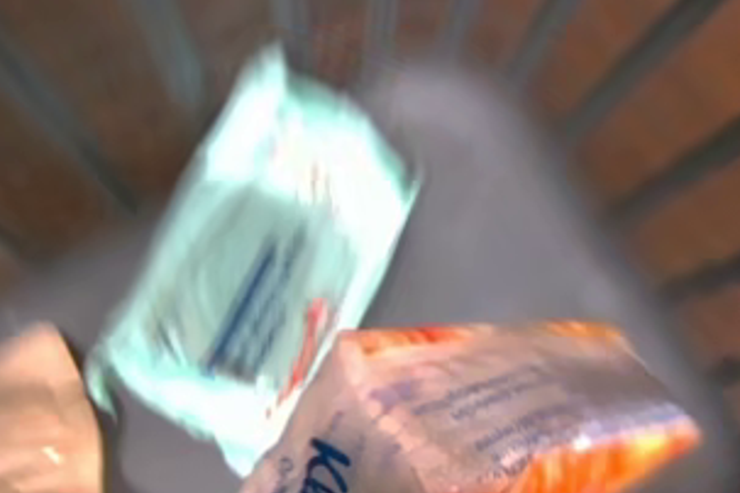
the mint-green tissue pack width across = 7.2 cm
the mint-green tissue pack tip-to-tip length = 12.2 cm
